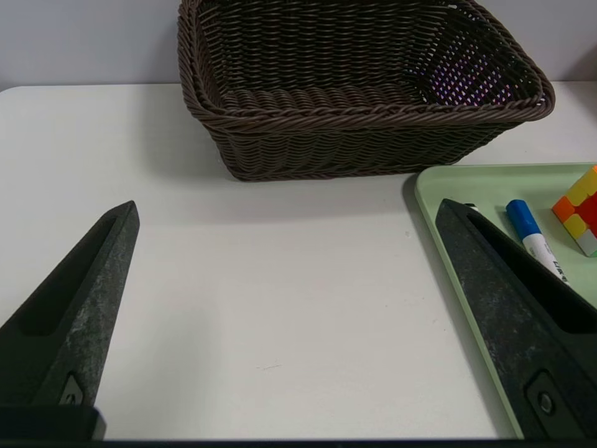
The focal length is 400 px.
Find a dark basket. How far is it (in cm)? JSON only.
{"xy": [354, 142], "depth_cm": 32.6}
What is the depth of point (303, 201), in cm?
36.6
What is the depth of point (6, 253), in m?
0.322
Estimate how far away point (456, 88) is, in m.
0.410
